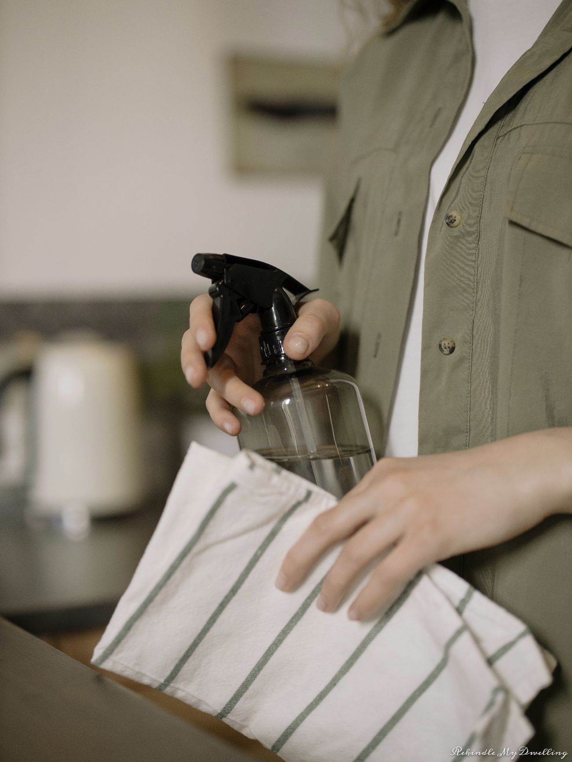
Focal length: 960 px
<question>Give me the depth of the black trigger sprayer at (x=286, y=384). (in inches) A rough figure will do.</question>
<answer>about 24 in</answer>
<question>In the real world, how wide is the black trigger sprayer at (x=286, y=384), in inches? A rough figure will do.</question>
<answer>about 3 in</answer>
